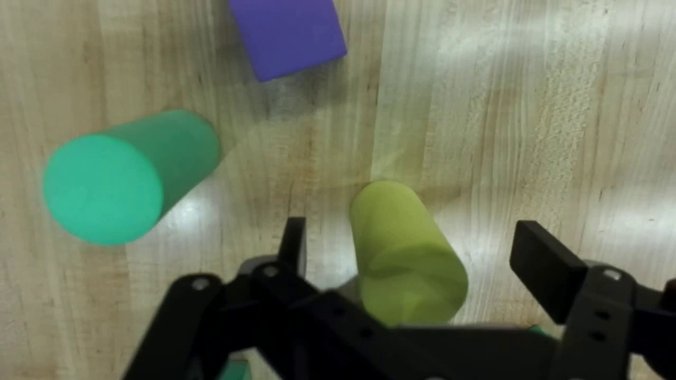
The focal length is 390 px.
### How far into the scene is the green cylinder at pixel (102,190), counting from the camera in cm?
12.6 centimeters.

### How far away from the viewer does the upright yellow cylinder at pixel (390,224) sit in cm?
14.8 centimeters.

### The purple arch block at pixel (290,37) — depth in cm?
14.6 centimeters.

